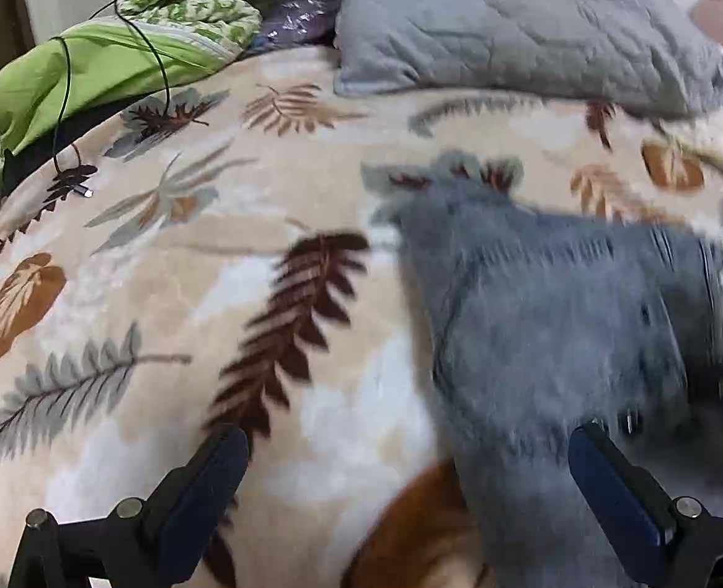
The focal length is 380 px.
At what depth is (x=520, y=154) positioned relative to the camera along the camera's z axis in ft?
1.119

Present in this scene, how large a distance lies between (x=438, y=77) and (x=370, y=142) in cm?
17.6

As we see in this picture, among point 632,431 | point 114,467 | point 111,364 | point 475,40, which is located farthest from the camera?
point 475,40

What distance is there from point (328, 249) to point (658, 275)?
0.208 meters

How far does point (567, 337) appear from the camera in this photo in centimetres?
15.1

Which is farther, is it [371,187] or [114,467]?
[371,187]

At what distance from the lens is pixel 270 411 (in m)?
0.180

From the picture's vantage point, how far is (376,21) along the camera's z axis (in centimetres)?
39.2

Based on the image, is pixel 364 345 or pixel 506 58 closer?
pixel 364 345

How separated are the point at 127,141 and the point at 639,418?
56.0cm

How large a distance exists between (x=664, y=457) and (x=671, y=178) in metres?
0.399

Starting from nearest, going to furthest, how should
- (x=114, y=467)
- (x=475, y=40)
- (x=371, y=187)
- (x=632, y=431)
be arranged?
(x=632, y=431), (x=114, y=467), (x=371, y=187), (x=475, y=40)

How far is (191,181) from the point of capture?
31.9 centimetres

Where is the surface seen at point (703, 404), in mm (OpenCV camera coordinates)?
(153, 48, 114)

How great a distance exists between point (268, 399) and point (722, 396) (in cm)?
22.1

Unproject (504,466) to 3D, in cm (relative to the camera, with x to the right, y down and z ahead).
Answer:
(5.7, 7.0, 13.5)

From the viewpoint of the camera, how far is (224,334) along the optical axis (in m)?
0.209

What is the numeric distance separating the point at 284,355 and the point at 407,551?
117mm

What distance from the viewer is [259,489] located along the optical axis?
155mm

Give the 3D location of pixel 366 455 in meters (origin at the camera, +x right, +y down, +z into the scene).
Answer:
(0.001, 0.075, 0.165)

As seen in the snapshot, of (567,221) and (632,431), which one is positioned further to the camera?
(567,221)

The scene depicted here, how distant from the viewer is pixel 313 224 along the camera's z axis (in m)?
0.269

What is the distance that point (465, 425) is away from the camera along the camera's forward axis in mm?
153
